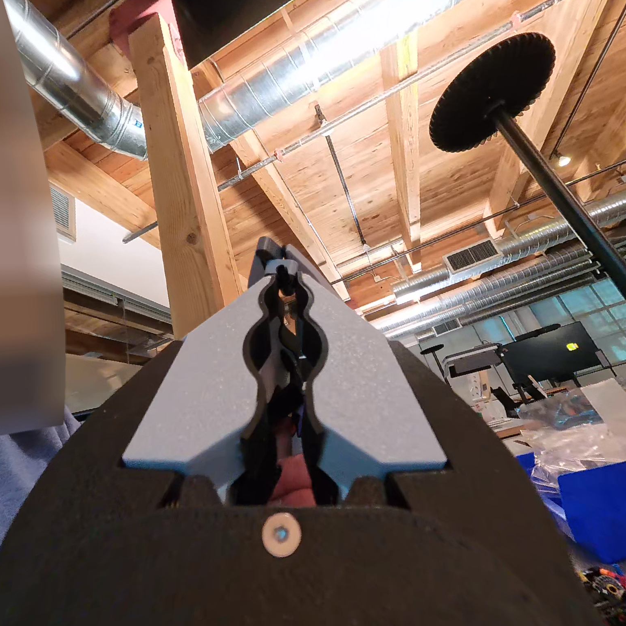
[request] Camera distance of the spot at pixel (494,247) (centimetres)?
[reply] About 479.8 cm
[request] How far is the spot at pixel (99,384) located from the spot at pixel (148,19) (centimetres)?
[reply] About 307.4 cm
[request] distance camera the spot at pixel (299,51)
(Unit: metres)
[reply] About 1.594 m
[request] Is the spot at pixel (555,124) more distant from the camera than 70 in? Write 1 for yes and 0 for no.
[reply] 1
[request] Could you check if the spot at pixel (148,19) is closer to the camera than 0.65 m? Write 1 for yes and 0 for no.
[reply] 0
